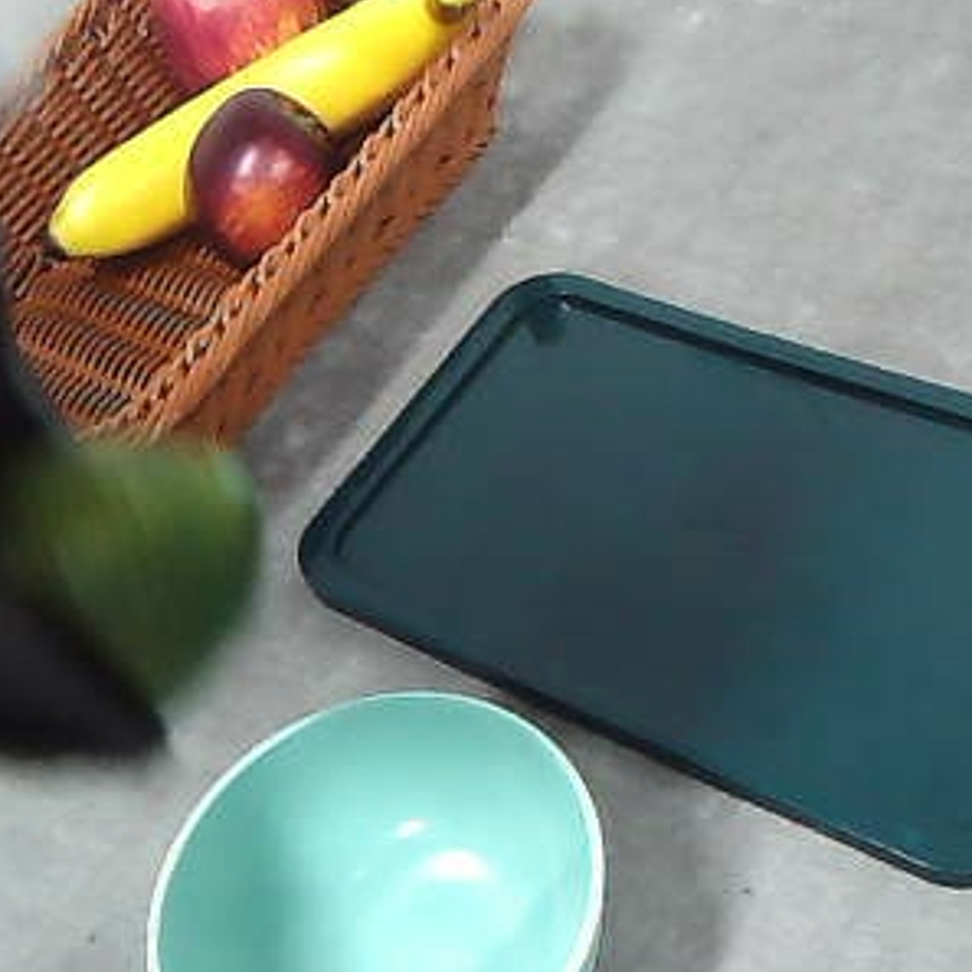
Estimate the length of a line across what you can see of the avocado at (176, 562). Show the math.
True span ≈ 5.3 cm
Edge pixels: (56, 449), (241, 624)
Apparent span = sqrt((241 - 56)^2 + (624 - 449)^2) = 255 px
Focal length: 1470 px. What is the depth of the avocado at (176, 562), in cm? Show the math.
Depth = focal length * true span / apparent span = 1470 * 5.3 / 255 = 30.6 cm
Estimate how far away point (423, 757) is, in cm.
41.5
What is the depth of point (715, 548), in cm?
47.8
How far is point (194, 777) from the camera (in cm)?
47.5
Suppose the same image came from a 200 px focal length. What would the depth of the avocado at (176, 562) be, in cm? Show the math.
Depth = focal length * true span / apparent span = 200 * 5.3 / 255 = 4.2 cm
